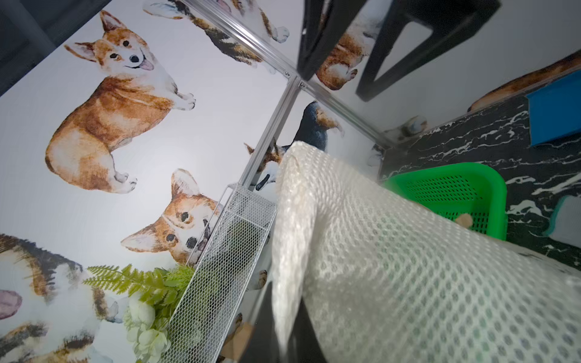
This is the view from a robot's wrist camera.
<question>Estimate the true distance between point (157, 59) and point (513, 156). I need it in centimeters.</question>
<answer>85.3</answer>
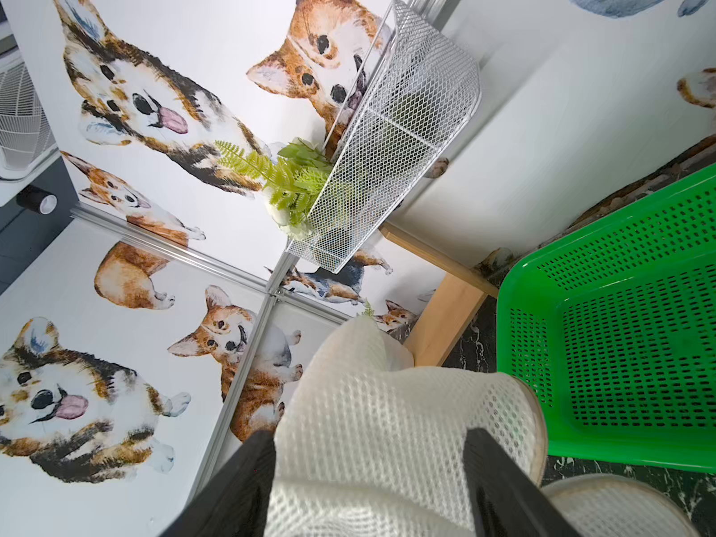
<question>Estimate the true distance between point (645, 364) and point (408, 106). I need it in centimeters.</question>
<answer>42.1</answer>
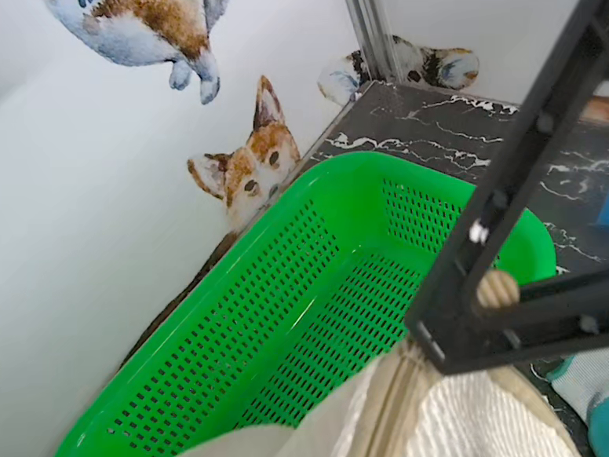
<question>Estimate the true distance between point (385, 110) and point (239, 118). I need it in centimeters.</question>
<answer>19.6</answer>
